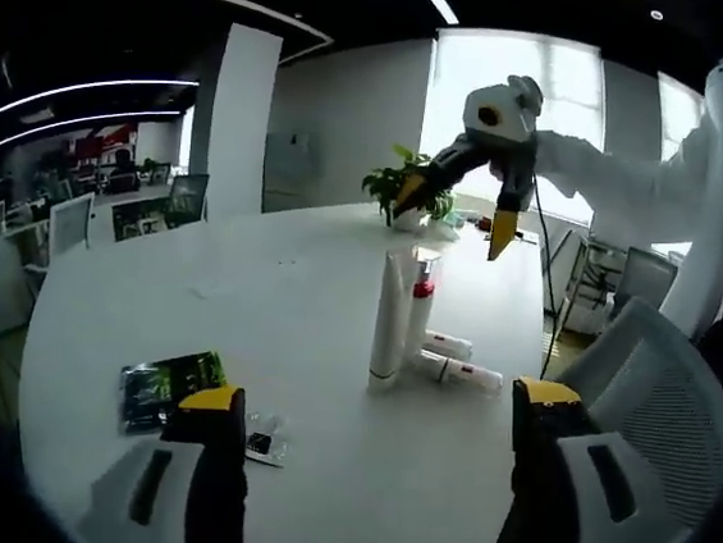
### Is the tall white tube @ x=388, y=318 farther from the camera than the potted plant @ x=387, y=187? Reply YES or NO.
NO

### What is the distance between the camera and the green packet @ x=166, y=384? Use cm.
Approximately 25 cm

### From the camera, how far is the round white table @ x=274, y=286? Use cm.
Approximately 55 cm

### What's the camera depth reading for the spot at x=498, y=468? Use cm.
Approximately 20 cm

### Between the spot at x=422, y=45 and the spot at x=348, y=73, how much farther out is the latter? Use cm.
Approximately 55 cm

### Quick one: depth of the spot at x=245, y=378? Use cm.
Approximately 30 cm

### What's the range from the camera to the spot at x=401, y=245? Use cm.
Approximately 92 cm

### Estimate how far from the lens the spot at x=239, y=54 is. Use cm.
Approximately 196 cm

